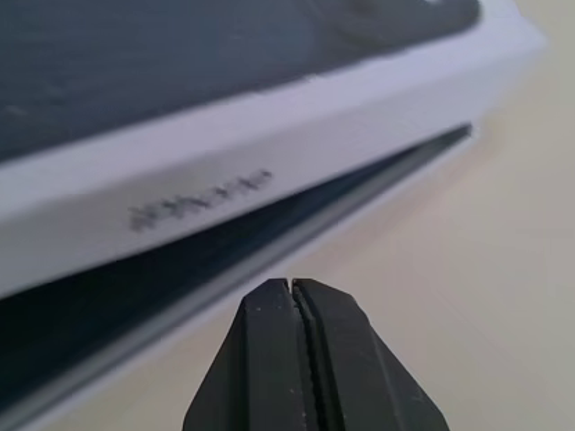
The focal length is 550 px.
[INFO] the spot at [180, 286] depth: 12.7 cm.
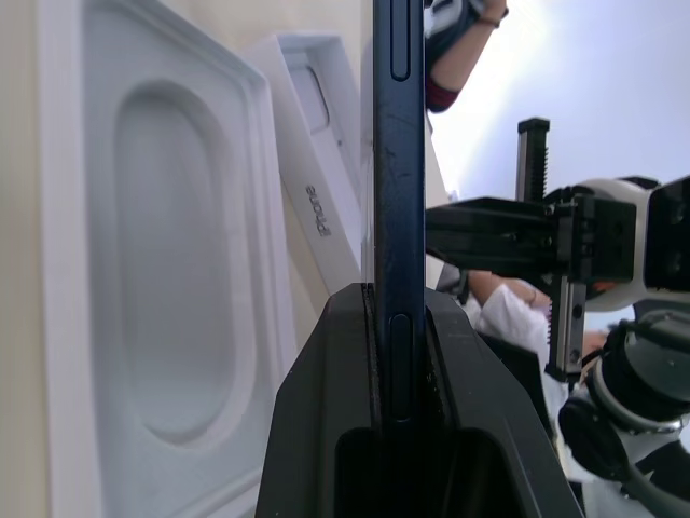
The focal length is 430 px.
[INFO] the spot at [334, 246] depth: 25.5 cm.
